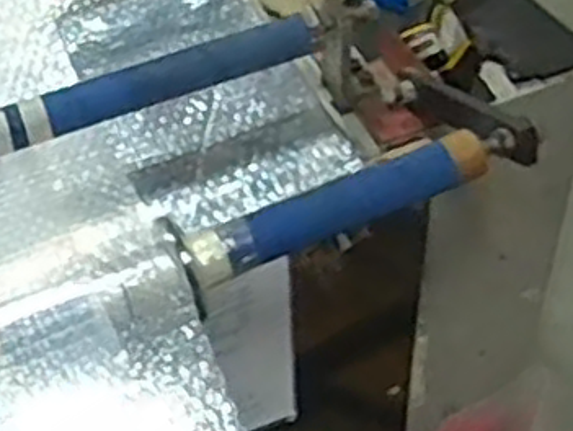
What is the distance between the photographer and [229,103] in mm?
893

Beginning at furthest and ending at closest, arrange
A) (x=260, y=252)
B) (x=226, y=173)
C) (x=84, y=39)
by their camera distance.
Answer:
(x=84, y=39) → (x=226, y=173) → (x=260, y=252)

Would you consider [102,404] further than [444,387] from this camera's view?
No

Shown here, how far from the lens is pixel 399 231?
0.918m

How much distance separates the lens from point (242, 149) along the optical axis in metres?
0.865

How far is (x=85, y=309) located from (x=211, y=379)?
0.095 meters

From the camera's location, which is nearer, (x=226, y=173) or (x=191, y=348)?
(x=191, y=348)

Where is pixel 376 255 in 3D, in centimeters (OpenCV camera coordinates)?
(8.1, 3.7, 93.3)

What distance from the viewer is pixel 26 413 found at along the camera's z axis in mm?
624

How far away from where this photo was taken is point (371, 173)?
717mm

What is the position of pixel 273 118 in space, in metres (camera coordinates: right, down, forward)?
(-0.012, -0.084, 0.883)

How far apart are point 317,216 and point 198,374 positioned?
0.144 metres

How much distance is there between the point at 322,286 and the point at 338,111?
163 millimetres

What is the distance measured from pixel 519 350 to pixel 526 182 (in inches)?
11.62

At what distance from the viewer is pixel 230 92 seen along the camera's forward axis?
0.900 m

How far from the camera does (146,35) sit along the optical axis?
974mm

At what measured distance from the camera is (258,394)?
1.014 meters

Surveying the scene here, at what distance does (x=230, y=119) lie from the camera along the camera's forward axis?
88.3 cm

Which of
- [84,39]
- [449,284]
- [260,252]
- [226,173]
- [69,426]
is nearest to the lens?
[69,426]

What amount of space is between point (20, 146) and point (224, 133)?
184mm

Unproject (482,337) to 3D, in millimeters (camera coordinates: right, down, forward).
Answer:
(221, 138, 1170)

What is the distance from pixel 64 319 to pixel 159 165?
239 millimetres

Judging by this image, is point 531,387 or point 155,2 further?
point 531,387
